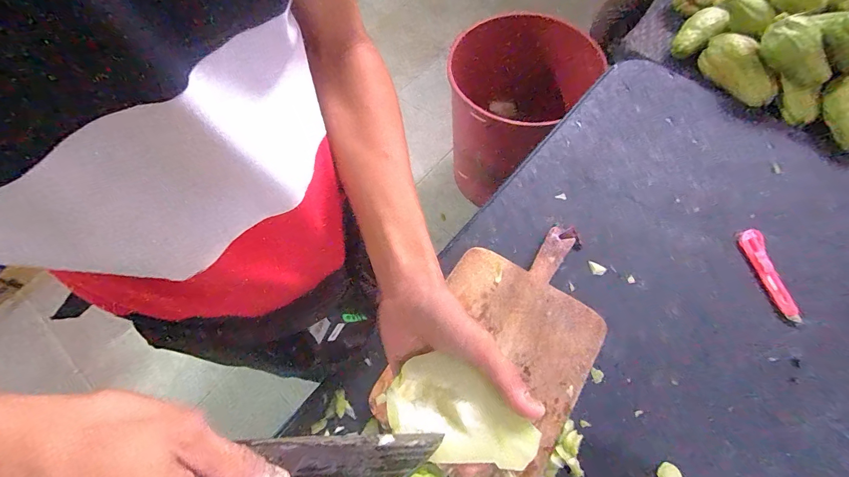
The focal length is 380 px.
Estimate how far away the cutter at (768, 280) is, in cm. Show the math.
Opposite edges: (745, 229), (799, 323)
Real size parallel to the image plane ~ 16.6 cm
Size in pixels = sqrt((799 - 745)**2 + (323 - 229)**2) = 108 px
Distance from the camera = focal length * real size / size in pixels = 380 * 16.6 / 108 = 58.4 cm
